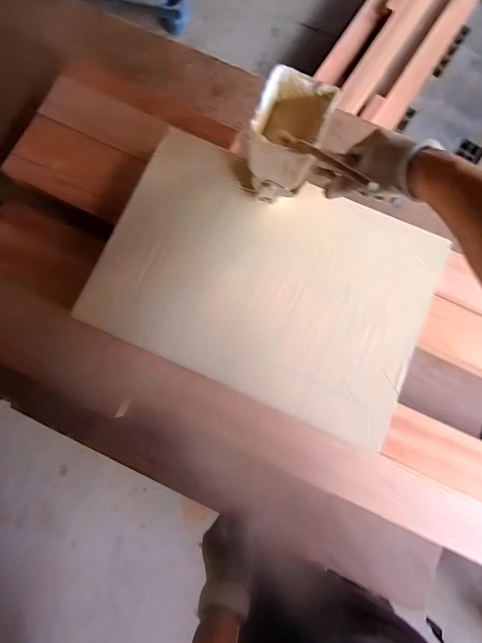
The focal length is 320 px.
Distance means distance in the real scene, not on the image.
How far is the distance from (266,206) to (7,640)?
1.65 meters

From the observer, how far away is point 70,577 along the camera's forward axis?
3.865 ft

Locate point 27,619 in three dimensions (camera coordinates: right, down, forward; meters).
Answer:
(-0.751, 1.048, 1.123)

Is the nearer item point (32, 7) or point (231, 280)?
point (231, 280)

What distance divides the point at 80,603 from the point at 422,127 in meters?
2.27

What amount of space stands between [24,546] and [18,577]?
103mm

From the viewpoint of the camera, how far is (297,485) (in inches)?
22.37

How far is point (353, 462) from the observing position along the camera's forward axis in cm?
56.6

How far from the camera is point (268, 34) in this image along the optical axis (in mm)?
1522

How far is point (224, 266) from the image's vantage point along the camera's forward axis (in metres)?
0.54

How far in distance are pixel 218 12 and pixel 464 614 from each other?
272.3 cm

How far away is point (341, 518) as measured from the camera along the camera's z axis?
0.56 meters

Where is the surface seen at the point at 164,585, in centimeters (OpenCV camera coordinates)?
(-28.3, 98.1, 118.5)

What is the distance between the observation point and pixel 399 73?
129.9 cm

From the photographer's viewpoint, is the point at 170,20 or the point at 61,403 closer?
the point at 61,403

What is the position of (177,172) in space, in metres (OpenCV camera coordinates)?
(-0.108, -0.254, 0.546)

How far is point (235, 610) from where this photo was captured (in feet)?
1.49

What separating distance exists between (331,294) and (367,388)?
162 millimetres

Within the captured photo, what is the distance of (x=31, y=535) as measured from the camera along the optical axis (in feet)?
3.92

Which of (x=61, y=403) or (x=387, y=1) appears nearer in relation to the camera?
(x=61, y=403)

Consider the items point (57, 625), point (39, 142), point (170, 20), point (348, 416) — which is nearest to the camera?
point (348, 416)

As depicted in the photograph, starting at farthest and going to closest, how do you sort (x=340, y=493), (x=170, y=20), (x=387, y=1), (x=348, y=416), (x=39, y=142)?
(x=170, y=20) > (x=387, y=1) > (x=39, y=142) > (x=340, y=493) > (x=348, y=416)

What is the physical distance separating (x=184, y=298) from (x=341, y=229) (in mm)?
292
